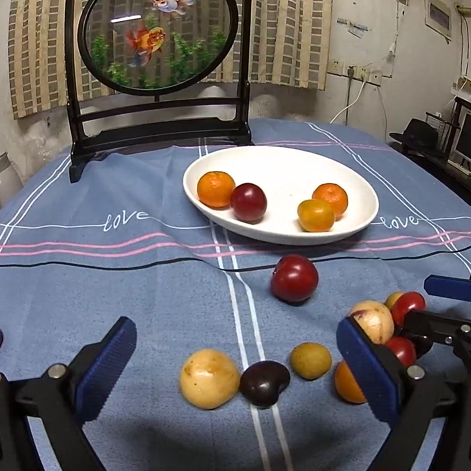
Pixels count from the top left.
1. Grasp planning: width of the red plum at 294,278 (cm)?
4
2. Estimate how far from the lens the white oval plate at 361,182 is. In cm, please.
33
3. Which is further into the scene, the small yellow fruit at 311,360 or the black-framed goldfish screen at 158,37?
black-framed goldfish screen
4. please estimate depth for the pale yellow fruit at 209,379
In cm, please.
13
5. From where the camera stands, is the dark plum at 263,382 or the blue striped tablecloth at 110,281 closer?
dark plum
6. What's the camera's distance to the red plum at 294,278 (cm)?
19
